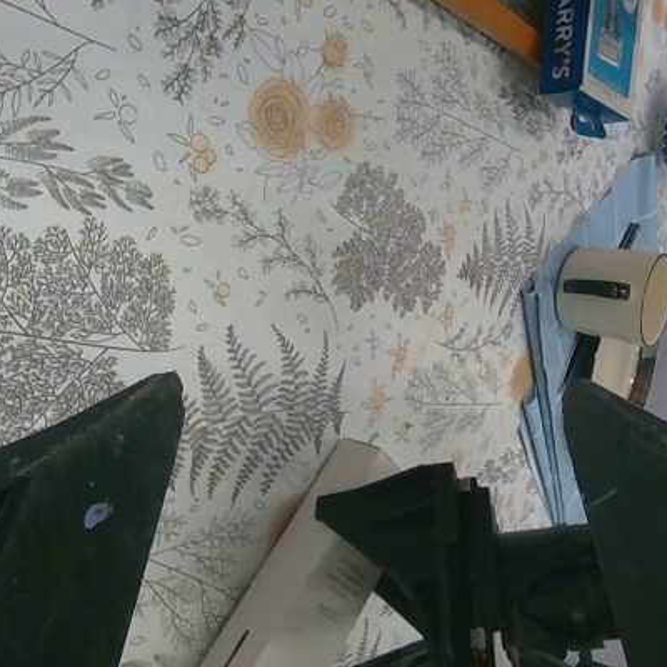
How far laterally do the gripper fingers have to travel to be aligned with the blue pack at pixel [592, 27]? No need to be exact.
Around 15 cm to the right.

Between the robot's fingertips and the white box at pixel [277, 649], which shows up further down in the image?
The white box at pixel [277, 649] is further down in the image.

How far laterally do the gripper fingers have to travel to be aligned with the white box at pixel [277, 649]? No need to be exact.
Around 5 cm to the left.

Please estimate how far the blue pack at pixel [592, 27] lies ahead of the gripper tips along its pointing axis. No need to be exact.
The blue pack at pixel [592, 27]: 37 cm.

